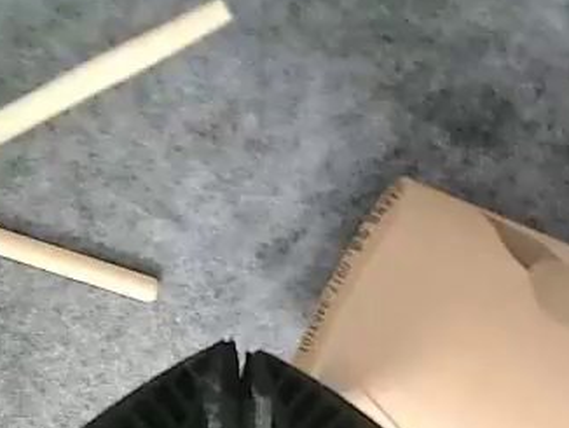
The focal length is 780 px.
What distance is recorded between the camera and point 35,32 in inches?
6.05

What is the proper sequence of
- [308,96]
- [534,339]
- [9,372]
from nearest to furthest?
[534,339]
[308,96]
[9,372]

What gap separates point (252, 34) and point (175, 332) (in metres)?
0.07

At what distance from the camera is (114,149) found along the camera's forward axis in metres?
0.16

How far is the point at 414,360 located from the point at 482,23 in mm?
64

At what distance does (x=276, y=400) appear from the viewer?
0.384ft

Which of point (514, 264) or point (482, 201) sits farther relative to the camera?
point (482, 201)

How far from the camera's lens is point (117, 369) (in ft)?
0.61

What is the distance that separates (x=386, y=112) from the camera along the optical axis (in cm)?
15.5

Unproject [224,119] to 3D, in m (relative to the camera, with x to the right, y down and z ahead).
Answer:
(-0.012, -0.019, 0.158)

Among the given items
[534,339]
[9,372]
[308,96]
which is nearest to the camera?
[534,339]

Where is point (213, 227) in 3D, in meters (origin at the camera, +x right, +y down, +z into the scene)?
(-0.015, 0.003, 0.168)

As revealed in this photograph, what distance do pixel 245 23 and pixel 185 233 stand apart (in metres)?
0.05

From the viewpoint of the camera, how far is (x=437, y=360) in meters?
0.13

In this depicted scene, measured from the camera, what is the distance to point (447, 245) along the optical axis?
13.6 centimetres

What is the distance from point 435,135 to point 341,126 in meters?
0.02

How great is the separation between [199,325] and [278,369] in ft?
0.19

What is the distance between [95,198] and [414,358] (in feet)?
0.25

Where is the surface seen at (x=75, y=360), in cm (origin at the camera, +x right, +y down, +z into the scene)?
(-4.9, 3.5, 18.5)

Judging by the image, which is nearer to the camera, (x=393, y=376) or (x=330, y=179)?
(x=393, y=376)

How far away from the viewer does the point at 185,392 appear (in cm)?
11.8

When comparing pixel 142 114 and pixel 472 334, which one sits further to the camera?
pixel 142 114

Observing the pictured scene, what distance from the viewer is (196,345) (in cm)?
18.1
